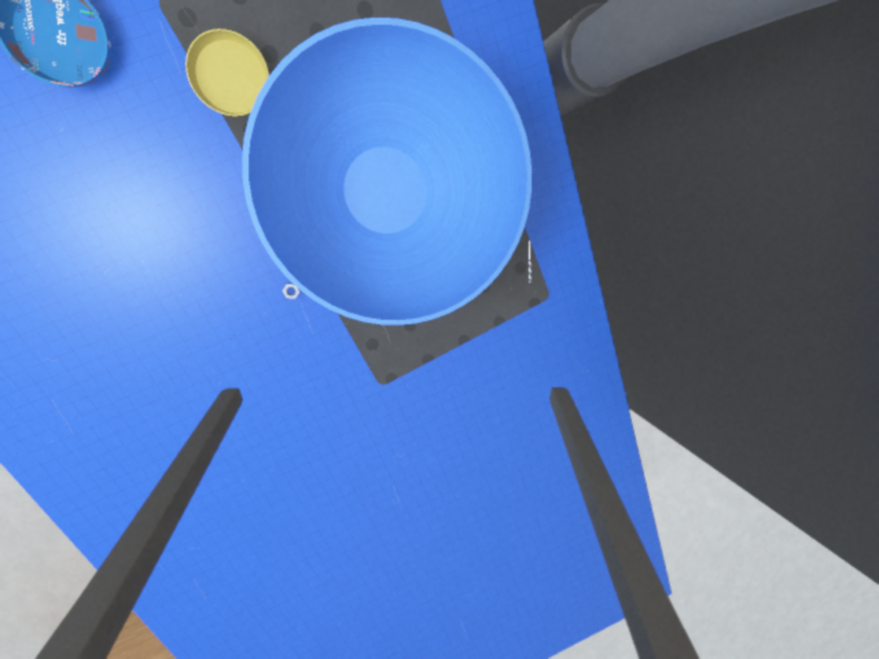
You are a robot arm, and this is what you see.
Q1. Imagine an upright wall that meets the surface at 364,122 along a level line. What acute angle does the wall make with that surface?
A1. 48°

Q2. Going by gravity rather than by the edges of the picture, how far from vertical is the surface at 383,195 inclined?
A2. 90°

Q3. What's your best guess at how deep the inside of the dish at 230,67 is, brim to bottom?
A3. 12 millimeters

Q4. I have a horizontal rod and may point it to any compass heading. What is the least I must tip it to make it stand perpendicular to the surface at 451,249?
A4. 40°

